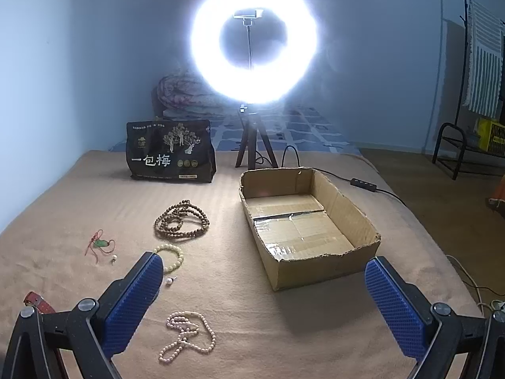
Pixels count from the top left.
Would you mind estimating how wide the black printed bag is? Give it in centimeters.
14.6
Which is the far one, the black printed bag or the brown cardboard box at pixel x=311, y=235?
black printed bag
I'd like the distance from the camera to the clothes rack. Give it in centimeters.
144.9
